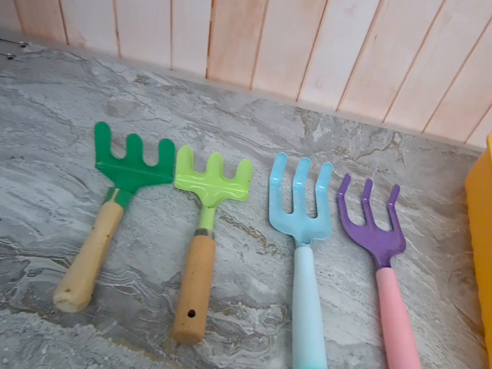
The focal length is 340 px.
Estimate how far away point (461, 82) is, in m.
0.487
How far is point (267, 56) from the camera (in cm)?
46.7
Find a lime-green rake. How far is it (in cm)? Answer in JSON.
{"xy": [211, 186], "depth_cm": 32.8}
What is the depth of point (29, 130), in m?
0.331
